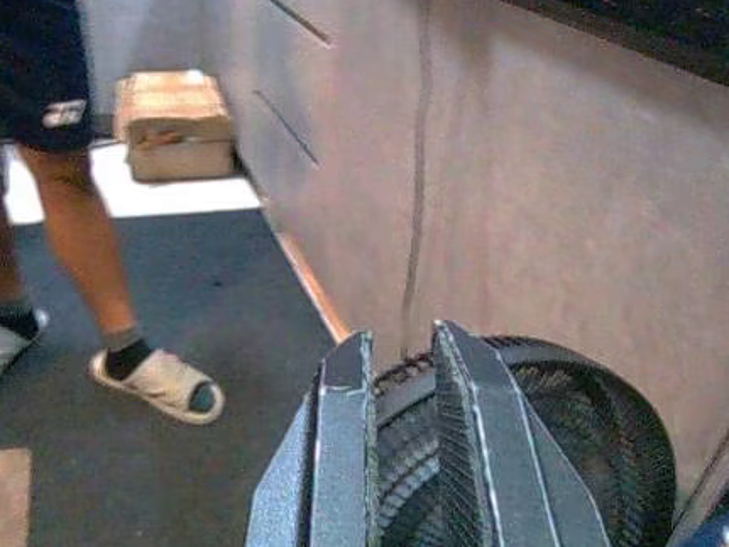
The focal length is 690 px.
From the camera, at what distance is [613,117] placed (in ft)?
2.059

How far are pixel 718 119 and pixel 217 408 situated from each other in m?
0.878

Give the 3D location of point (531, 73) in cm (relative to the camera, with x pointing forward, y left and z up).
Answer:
(72.5, -17.3, 20.7)

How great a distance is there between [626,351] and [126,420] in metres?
0.804

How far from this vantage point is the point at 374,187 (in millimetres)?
1106

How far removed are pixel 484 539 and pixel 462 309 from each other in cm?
84.5

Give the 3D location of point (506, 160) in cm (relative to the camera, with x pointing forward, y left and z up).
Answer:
(78.6, -15.9, 12.7)

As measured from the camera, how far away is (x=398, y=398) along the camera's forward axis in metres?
0.453

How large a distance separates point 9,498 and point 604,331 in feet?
2.769

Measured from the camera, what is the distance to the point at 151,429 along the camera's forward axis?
1.106 meters

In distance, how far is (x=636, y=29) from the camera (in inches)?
22.48

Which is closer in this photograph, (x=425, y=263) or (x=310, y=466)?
(x=310, y=466)

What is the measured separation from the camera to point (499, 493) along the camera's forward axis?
0.244 feet

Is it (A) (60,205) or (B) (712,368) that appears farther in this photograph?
(A) (60,205)

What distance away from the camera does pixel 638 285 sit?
2.050 feet

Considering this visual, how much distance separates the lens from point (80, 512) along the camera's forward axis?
0.963 metres

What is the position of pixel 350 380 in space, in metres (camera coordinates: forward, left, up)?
(0.094, 0.002, -0.015)

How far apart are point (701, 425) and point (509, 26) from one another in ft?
1.461

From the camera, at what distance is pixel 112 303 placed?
1.112 meters

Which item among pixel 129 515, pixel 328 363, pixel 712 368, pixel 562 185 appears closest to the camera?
pixel 328 363

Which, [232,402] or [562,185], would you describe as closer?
[562,185]

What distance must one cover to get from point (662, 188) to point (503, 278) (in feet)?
0.851

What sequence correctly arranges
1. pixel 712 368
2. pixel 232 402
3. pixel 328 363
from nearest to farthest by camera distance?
1. pixel 328 363
2. pixel 712 368
3. pixel 232 402
